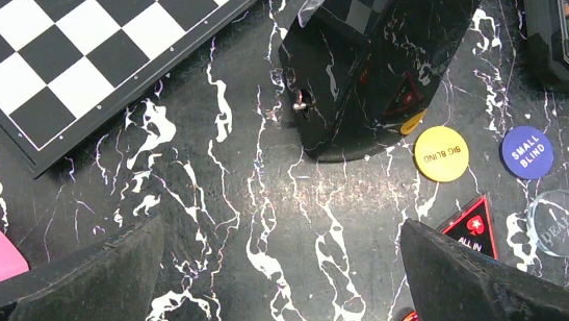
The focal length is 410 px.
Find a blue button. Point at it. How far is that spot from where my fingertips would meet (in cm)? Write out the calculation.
Where the fingertips would meet: at (281, 229), depth ≈ 14.9 cm
Blue button: at (526, 147), depth ≈ 35.5 cm
Forward = object depth - fingertip depth = 35.5 - 14.9 = 20.6 cm
Right of the fingertips ≈ 21.3 cm
Down from the fingertips ≈ -4.6 cm
Total distance = √(forward² + right² + down²) = √(20.6² + 21.3² + (-4.6)²) = 30.0 cm
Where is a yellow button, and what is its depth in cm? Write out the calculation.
Location: (441, 149)
Edge pixels: (441, 126), (441, 181)
Size in the image = 181 - 126 = 55 px
Actual size ≈ 4.8 cm
Distance from the camera = focal length · actual size / size in the image = 410 · 4.8 / 55 = 35.8 cm
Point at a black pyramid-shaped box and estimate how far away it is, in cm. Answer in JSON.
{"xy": [369, 46], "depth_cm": 20.3}
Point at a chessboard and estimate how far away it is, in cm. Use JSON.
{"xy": [80, 15], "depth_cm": 31.6}
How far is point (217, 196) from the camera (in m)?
0.325
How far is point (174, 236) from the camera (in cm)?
31.7
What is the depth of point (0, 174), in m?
0.312
